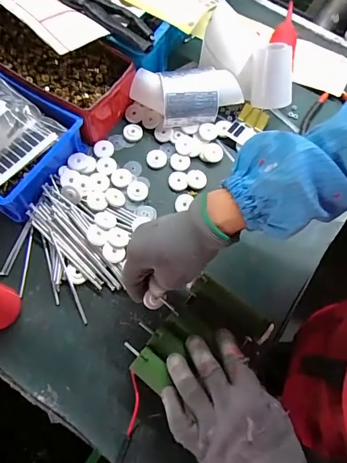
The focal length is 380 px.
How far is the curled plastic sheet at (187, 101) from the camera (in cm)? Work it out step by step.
Edges: (130, 98), (243, 97)
True size ~ 16.0 cm
Size in pixels = sqrt((243 - 130)**2 + (98 - 97)**2) = 113 px
Depth = focal length * true size / size in pixels = 380 * 16.0 / 113 = 53.8 cm
